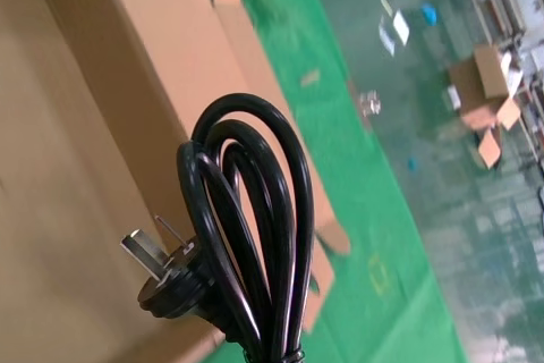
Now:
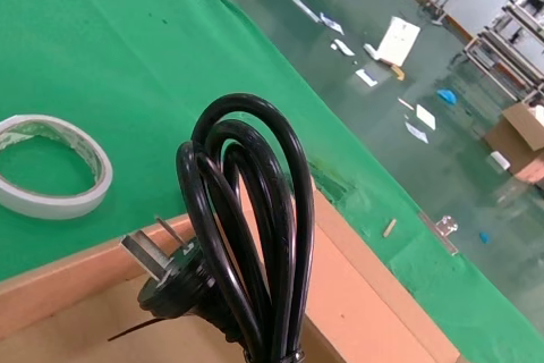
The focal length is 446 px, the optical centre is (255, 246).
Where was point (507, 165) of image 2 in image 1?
[457, 104]
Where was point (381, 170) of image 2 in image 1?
[323, 20]
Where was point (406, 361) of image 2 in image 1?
hidden
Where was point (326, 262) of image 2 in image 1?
[221, 72]
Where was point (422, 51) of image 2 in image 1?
out of view
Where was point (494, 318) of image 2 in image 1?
[382, 202]
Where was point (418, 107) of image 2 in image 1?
[398, 14]
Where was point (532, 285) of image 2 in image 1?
[437, 221]
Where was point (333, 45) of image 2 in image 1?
out of view
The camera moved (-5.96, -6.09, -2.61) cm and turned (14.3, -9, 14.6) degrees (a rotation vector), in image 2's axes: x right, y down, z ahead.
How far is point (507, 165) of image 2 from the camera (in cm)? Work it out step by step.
Same point in image 1: (457, 104)
Lens distortion: small
Without the rotation = (457, 104) rotated by (-14.3, 9, -14.6) degrees = (501, 157)
Disparity in y = 157 - 165 = -8 px, too small to triangulate
Depth by eye: about 370.4 cm
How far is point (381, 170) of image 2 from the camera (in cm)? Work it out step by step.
Same point in image 1: (323, 20)
Lens distortion: small
Without the rotation = (323, 20) rotated by (-14.3, 9, -14.6) degrees = (344, 124)
Disparity in y = 124 - 170 = -46 px
Pixels from centre = 124 - 246 = -122 px
Depth = (focal length * move down - pixels from centre * move ahead) / disparity = (446 * (-6.09) - (-122) * (-2.61)) / (-46) = (-2716.14 - 318.42) / (-46) = -3034.56 / (-46) = 66.0 cm
